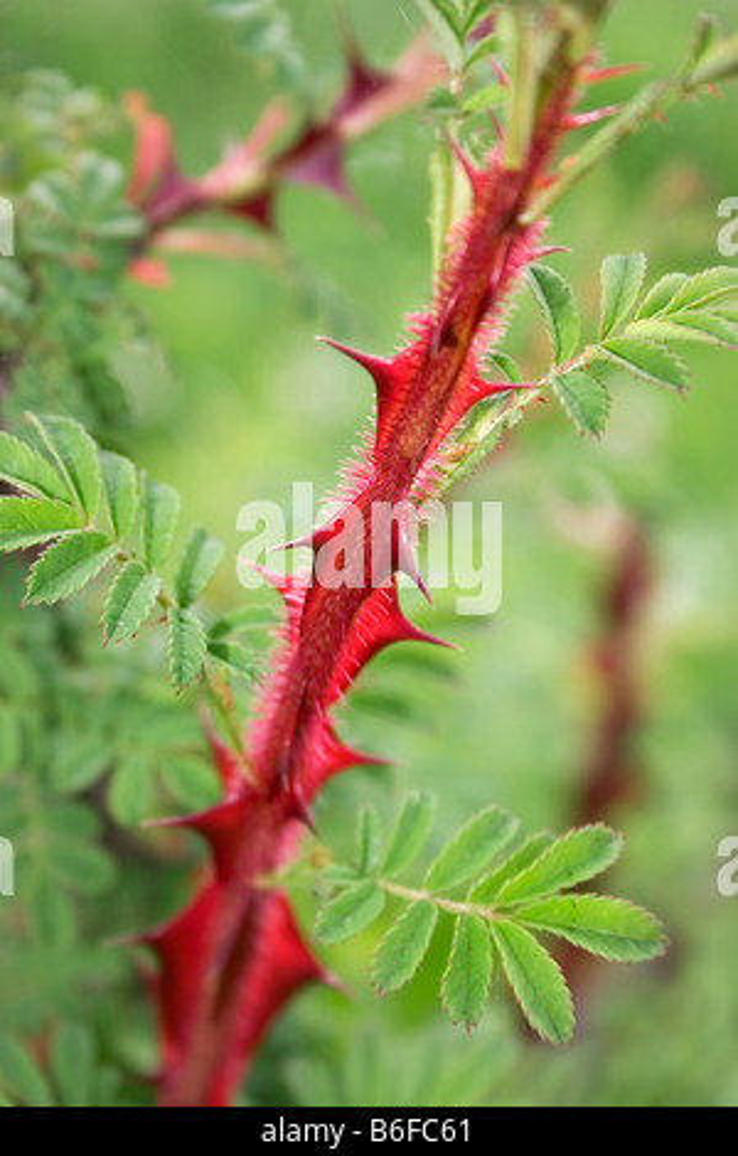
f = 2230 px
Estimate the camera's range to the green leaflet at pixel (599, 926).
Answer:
0.178 m
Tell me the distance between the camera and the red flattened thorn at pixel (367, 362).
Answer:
0.170 m
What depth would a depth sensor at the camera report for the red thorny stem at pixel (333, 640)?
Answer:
0.180 m
